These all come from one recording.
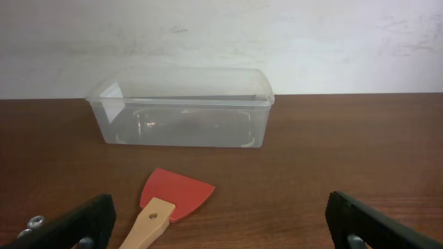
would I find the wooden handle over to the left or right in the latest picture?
Left
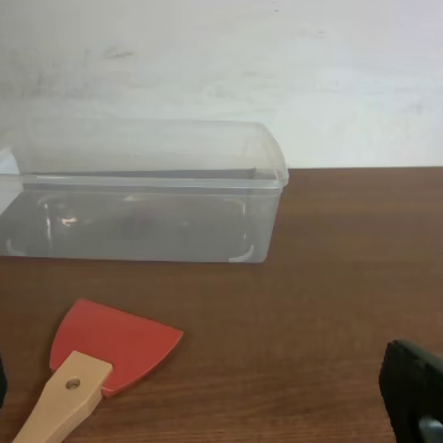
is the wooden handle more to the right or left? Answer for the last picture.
Left
